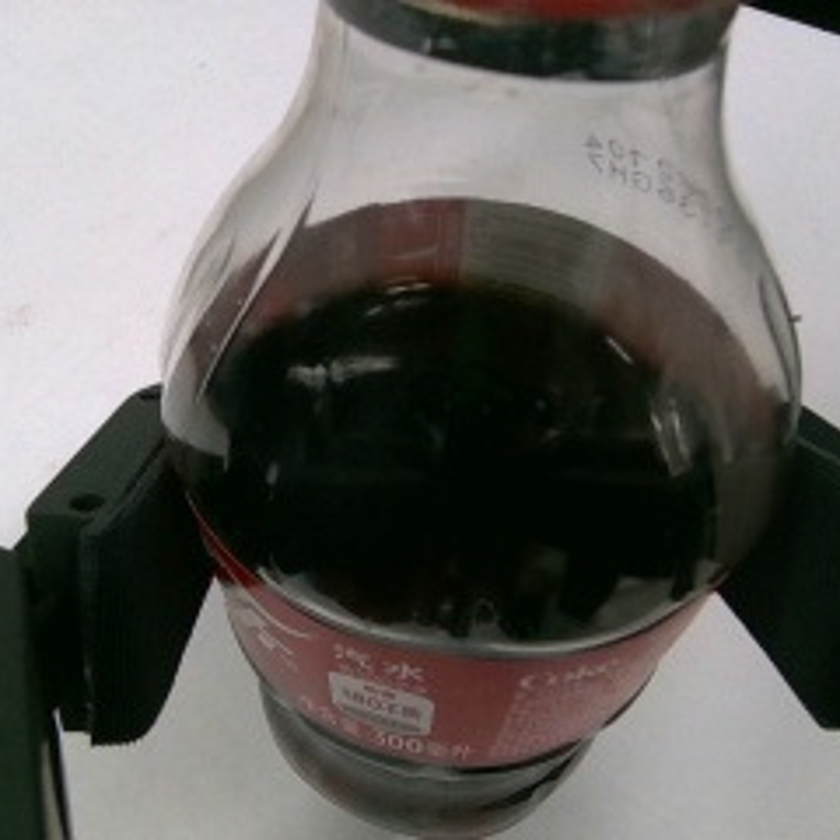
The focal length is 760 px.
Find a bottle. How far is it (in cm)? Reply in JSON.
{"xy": [477, 397], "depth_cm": 6.5}
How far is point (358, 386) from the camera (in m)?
0.067
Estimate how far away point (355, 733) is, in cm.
8.6
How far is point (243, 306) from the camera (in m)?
0.072
